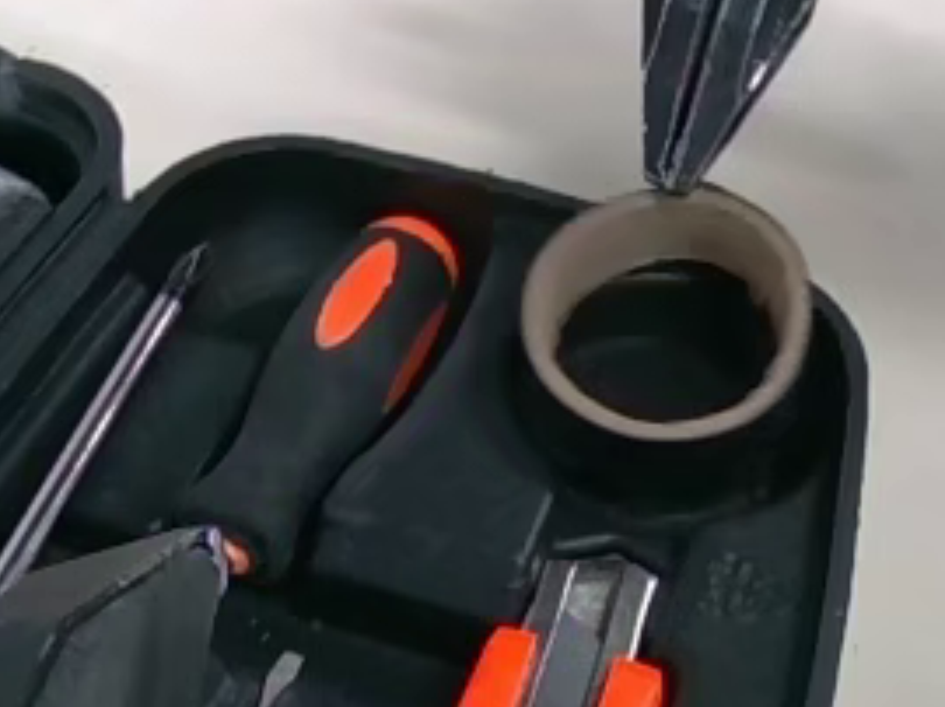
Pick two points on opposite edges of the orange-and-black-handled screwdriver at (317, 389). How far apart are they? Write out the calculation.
Physical size: about 2.3 cm
Edges: (269, 356), (376, 429)
Size in the image = sqrt((376 - 269)^2 + (429 - 356)^2) = 130 px
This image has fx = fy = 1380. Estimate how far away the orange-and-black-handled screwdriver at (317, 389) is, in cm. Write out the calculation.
Distance from the camera = focal length * physical size / size in the image = 1380 * 2.3 / 130 = 24.4 cm
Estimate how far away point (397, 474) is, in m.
0.228
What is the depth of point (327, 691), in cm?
20.3
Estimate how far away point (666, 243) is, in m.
0.257
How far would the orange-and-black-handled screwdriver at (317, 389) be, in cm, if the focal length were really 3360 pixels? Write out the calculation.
Distance from the camera = focal length * physical size / size in the image = 3360 * 2.3 / 130 = 59.4 cm
